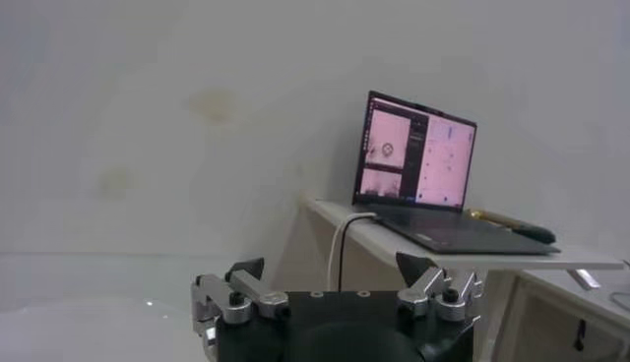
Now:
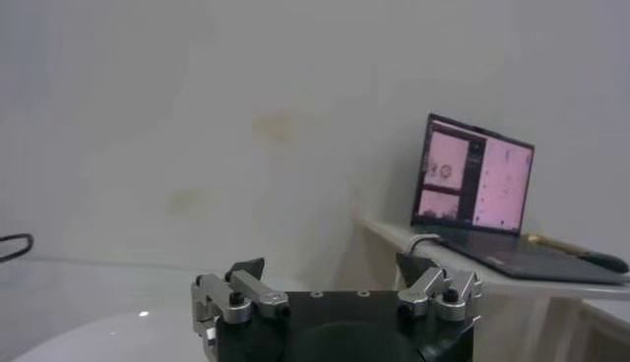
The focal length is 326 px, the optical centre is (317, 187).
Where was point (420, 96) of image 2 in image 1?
[363, 73]
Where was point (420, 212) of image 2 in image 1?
[362, 191]
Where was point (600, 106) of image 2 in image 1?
[541, 84]
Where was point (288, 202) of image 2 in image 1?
[227, 184]
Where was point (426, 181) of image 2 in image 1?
[367, 160]
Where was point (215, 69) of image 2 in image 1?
[137, 43]
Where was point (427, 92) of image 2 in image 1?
[370, 69]
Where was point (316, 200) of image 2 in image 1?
[257, 181]
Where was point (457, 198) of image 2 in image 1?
[399, 176]
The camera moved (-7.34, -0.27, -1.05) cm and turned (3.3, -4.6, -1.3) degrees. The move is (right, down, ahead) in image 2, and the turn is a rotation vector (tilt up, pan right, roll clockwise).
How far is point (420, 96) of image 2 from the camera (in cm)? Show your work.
In image 1: (363, 73)
Lens distortion: small
Without the rotation = (363, 73) rotated by (-3.3, 4.6, 1.3) degrees = (391, 94)
Shift in x = 391 - 420 = -29 px
Pixels from centre = 391 - 317 = 74 px
Depth = (focal length * move right - pixels from centre * move ahead) / shift = (326 * (-7.34) - 74 * (-1.05)) / (-29) = (-2392.84 - (-77.7)) / (-29) = -2315.14 / (-29) = 79.8 cm
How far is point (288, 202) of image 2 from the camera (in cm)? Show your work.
In image 1: (227, 184)
Lens distortion: small
Without the rotation = (227, 184) rotated by (-3.3, 4.6, 1.3) degrees = (254, 201)
Shift in x = 254 - 288 = -34 px
Pixels from centre = 254 - 317 = -63 px
Depth = (focal length * move right - pixels from centre * move ahead) / shift = (326 * (-7.34) - (-63) * (-1.05)) / (-34) = (-2392.84 - 66.15) / (-34) = -2458.99 / (-34) = 72.3 cm
